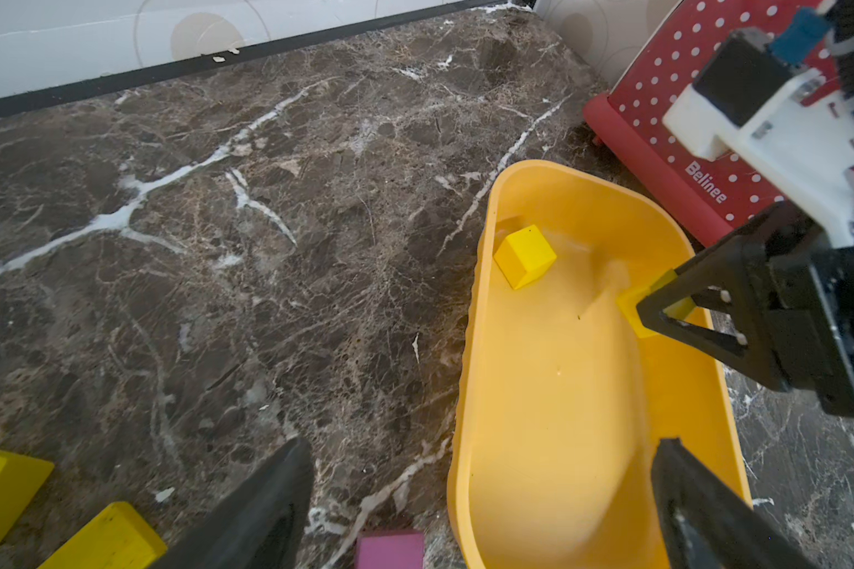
Operator: side-to-side offset of the purple block from fingertips
Use cm. Positive means right.
Robot: -4
Operator: Is the yellow cube at (525, 256) within a radius of 40 centimeters around the gripper fingertips? True or false?
Robot: True.
Operator: Would the gripper still be short of the purple block after advancing 6.8 centimeters in the direction it points? True or false?
Robot: False.
Operator: Measure how far the purple block sits above or below the gripper's centerline in the wrist view. Use cm. Use signs: + is up.
Robot: -10
